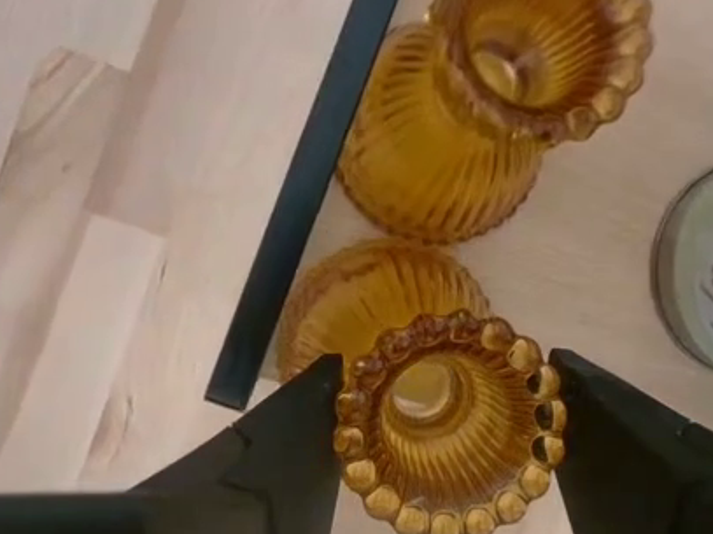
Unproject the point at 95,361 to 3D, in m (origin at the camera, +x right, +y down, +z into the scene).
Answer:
(-0.147, 0.054, 0.327)

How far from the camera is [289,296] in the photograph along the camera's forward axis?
0.499ft

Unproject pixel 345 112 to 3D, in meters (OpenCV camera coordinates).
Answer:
(-0.002, -0.040, 0.149)

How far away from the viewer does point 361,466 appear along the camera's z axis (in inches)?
3.71

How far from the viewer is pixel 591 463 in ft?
0.266

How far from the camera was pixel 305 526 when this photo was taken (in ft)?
0.250

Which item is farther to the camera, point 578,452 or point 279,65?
point 279,65

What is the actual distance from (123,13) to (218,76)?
0.197ft

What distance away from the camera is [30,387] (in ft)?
1.071

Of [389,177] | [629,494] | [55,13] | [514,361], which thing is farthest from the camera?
[55,13]

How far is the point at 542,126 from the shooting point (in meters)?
0.109

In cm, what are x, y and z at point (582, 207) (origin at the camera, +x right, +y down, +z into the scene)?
(7.7, -2.0, 18.9)

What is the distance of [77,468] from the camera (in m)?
0.327

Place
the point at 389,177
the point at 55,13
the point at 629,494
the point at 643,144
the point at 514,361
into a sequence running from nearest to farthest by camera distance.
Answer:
1. the point at 629,494
2. the point at 514,361
3. the point at 389,177
4. the point at 643,144
5. the point at 55,13

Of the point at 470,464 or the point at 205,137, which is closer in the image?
the point at 470,464

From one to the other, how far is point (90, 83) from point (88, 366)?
15.7cm

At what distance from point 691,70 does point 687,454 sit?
0.566 ft

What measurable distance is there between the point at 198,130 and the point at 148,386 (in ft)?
0.482

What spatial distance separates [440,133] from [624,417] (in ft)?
0.286

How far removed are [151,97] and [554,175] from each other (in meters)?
0.233

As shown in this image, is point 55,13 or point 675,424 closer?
point 675,424

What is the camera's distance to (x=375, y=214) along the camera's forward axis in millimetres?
168

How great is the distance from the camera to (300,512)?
0.073m
